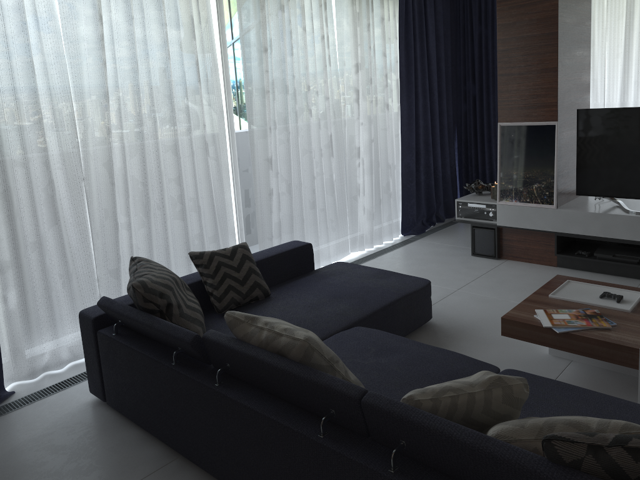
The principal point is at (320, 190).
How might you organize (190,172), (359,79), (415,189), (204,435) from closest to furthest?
(204,435)
(190,172)
(359,79)
(415,189)

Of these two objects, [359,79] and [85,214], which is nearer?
[85,214]

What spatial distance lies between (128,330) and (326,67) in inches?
113

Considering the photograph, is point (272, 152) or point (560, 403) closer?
point (560, 403)

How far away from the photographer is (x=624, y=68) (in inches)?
208

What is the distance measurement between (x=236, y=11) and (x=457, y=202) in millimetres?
2579

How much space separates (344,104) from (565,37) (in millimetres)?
1894

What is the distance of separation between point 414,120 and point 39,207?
3789 mm

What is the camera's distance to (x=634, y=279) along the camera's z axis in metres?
4.19

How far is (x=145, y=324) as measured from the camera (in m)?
2.45

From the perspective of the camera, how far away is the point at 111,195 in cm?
346

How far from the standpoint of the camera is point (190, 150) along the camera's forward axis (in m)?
3.91

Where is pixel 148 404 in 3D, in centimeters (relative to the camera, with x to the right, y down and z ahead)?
(-78, 98, 252)

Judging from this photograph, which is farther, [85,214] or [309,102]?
[309,102]

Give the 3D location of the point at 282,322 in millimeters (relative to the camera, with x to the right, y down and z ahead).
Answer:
(-142, 505, 2112)

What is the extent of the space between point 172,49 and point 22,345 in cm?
209

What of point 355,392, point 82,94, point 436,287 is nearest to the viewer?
point 355,392

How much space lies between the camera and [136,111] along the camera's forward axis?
11.7 feet

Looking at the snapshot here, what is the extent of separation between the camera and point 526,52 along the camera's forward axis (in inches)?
176

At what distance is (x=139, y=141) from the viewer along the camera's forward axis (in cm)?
359

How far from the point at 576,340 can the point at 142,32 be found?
10.1ft

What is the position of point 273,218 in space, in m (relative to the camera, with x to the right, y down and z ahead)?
(-0.37, 0.22, 4.42)

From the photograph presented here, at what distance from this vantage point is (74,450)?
99.6 inches
